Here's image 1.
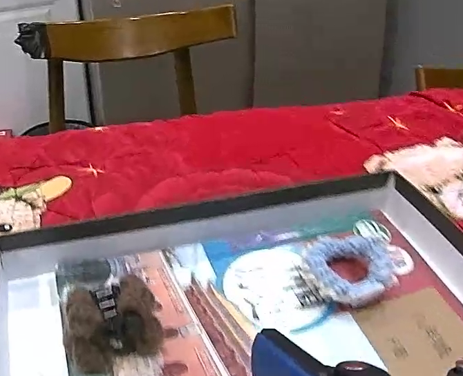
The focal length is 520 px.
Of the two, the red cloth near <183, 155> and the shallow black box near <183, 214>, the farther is the red cloth.
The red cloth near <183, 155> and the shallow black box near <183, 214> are 0.150 m apart.
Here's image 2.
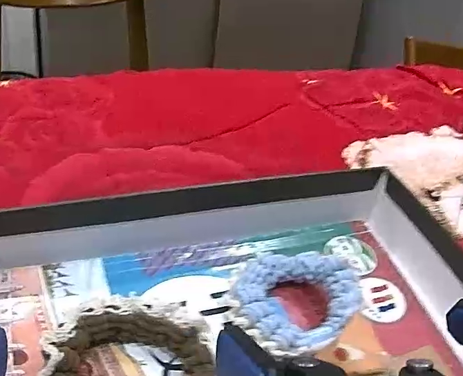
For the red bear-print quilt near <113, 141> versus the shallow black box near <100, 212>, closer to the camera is the shallow black box.
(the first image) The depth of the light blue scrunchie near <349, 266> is 0.355 m.
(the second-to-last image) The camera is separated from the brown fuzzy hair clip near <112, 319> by 0.270 m.
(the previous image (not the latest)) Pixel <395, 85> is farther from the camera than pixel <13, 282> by 1.335 m.
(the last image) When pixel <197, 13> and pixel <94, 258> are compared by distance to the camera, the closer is pixel <94, 258>.
